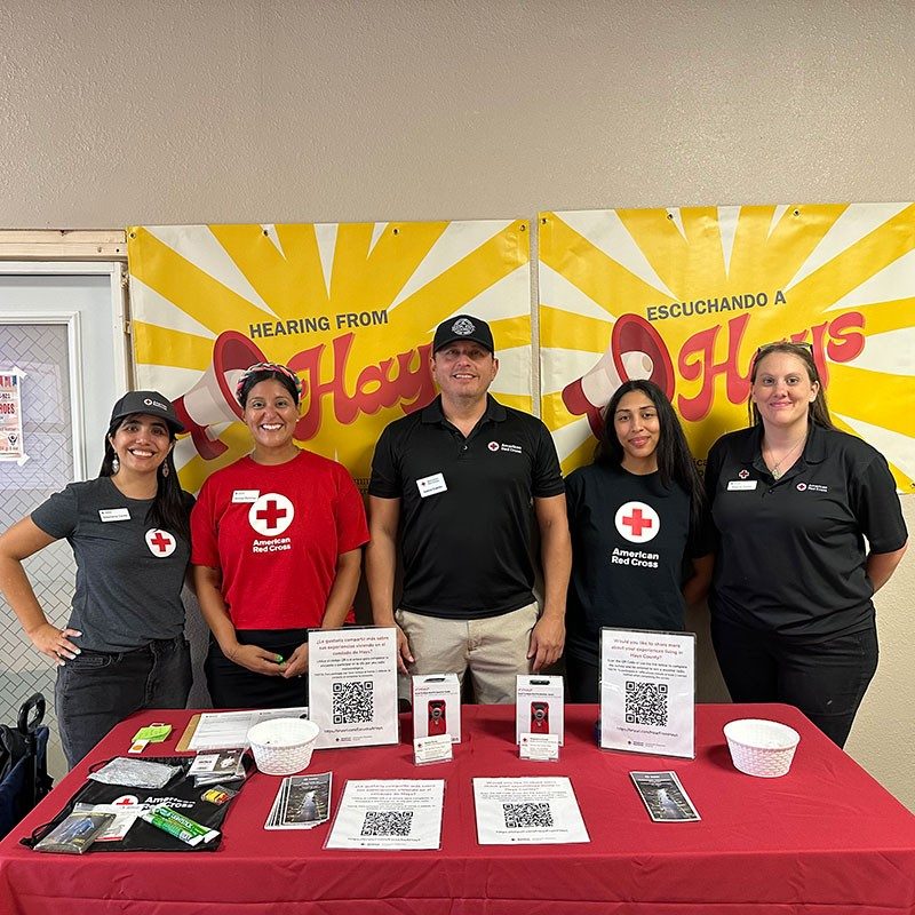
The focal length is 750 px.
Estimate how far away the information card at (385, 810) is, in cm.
129.6
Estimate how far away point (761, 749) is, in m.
1.427
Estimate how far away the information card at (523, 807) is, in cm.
130.3
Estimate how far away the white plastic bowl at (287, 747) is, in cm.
145.8
